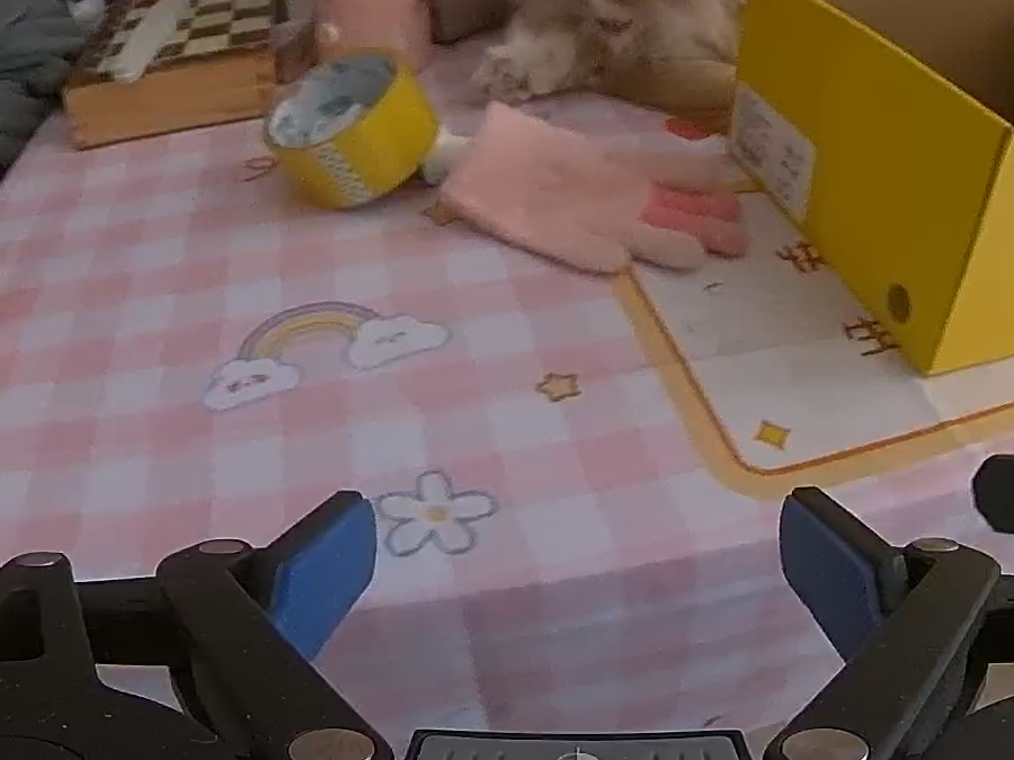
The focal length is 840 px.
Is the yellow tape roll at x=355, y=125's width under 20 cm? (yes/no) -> yes
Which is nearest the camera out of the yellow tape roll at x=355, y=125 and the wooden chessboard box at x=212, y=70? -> yellow tape roll
